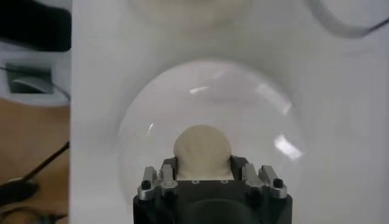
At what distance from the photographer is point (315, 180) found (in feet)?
1.239

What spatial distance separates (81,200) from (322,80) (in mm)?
477

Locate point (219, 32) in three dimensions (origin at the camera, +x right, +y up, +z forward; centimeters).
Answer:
(4.1, 14.4, 34.7)

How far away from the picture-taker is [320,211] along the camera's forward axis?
0.384m

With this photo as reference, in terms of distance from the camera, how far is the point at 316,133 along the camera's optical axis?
1.221 feet

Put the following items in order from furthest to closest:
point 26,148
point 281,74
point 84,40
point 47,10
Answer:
point 26,148
point 47,10
point 281,74
point 84,40

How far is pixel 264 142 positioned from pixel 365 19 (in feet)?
0.985

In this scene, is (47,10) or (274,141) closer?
(274,141)

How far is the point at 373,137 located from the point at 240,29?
0.331m

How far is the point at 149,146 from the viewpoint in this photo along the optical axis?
0.334 m

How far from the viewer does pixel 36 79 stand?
0.792 meters

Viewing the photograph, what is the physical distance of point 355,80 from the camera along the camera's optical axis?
1.230 feet

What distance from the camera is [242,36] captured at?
0.351 metres

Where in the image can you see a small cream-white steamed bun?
(201, 152)

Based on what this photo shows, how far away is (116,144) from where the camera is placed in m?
0.335

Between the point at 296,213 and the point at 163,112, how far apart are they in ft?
1.028

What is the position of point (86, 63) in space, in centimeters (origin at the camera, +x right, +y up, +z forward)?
(-17.9, 8.6, 32.6)

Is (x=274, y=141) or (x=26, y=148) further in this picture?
(x=26, y=148)
